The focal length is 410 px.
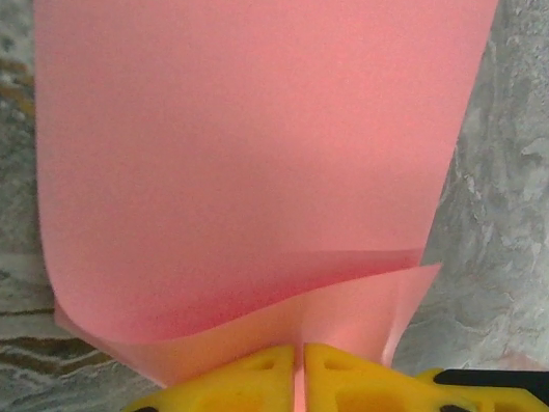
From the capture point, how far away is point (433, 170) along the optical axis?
11.2 cm

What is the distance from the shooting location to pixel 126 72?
0.059 m

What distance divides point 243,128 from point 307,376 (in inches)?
1.81

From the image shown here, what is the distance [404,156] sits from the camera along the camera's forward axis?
0.101m

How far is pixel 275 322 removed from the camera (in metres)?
0.087

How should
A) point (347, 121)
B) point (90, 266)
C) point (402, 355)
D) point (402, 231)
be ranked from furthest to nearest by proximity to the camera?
point (402, 355) > point (402, 231) > point (347, 121) > point (90, 266)

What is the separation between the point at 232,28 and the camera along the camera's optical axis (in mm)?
66

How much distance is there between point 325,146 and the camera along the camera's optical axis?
0.084m

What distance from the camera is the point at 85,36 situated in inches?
2.15

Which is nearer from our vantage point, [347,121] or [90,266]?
[90,266]

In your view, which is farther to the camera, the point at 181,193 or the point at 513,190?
the point at 513,190

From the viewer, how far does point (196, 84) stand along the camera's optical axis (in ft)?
0.214

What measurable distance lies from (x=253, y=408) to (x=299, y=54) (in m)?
0.063

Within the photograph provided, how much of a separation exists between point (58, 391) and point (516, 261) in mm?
182

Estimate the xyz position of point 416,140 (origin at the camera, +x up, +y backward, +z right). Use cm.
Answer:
(1.7, -10.2, 3.6)

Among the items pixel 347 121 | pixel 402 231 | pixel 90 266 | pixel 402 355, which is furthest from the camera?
pixel 402 355

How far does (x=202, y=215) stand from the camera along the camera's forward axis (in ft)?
0.239

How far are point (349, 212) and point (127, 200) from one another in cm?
5.1

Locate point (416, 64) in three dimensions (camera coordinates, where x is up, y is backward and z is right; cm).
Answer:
(3.3, -9.4, 3.3)

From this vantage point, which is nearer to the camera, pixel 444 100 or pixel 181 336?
pixel 181 336

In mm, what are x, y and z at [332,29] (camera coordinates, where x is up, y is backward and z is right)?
(33, -77, 11)

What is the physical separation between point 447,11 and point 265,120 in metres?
0.056

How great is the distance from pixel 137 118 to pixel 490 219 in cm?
13.4
